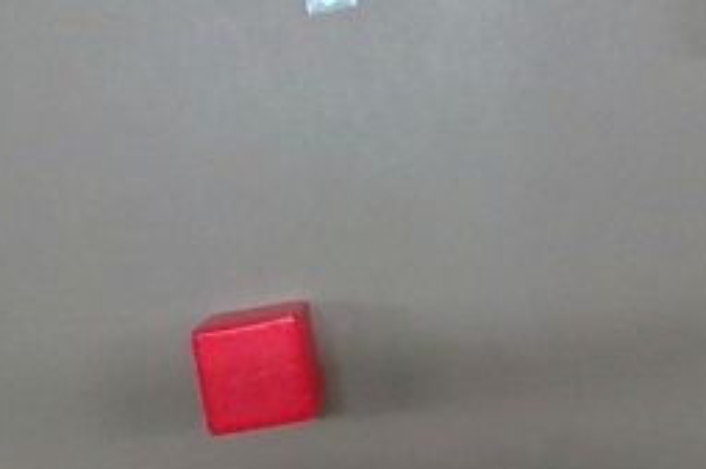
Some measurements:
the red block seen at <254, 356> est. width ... 5.2 cm
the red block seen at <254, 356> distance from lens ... 47.9 cm
